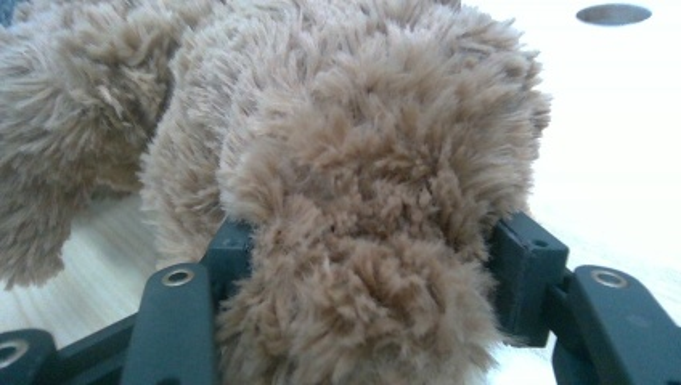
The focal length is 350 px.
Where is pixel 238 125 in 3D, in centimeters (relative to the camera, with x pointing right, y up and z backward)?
(-2.4, 1.6, -8.2)

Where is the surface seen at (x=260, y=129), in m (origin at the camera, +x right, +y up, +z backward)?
(-0.017, 0.014, -0.077)

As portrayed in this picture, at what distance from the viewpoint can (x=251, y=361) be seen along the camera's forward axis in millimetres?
67

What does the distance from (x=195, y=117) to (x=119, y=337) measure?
56 mm

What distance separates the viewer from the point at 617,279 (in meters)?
0.066

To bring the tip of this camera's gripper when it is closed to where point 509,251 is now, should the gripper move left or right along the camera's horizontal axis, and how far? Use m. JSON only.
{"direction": "right", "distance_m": 0.028}

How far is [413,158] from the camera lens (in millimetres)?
73

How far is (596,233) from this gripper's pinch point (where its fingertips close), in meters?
0.109

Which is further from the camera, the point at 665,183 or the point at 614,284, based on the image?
the point at 665,183

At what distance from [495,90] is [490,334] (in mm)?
52

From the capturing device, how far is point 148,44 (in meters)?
0.128

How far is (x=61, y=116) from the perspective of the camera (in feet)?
0.403

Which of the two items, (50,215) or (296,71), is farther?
(50,215)

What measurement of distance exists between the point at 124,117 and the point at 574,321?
15.4 centimetres

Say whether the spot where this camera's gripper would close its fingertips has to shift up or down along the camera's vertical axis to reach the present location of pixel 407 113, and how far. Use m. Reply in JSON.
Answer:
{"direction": "up", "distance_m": 0.025}

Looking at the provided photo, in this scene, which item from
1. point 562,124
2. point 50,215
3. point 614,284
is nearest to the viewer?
point 614,284

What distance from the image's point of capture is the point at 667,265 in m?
0.134

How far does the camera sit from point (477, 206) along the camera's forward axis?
7.5 cm

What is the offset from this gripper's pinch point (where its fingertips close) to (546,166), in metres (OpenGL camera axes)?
(0.100, 0.023, -0.070)

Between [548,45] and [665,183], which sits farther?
[548,45]

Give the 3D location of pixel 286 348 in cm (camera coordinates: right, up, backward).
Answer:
(-1.0, -2.9, -6.5)

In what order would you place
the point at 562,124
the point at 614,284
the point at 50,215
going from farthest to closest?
1. the point at 562,124
2. the point at 50,215
3. the point at 614,284

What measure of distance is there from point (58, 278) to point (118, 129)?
0.376 ft

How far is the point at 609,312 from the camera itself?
0.190 feet

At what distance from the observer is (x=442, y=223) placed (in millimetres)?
74

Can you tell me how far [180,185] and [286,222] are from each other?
0.043 m
